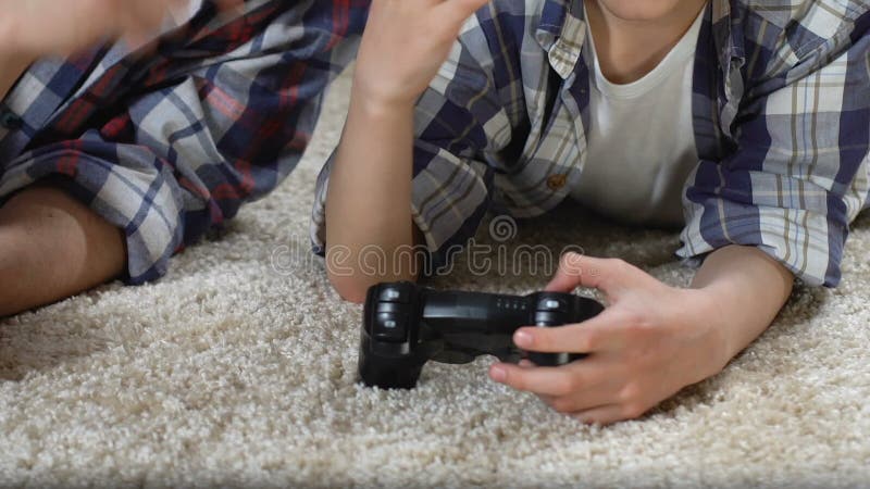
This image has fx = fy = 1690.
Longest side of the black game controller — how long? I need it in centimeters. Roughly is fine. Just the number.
15

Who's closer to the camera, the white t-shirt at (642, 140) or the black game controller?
black game controller

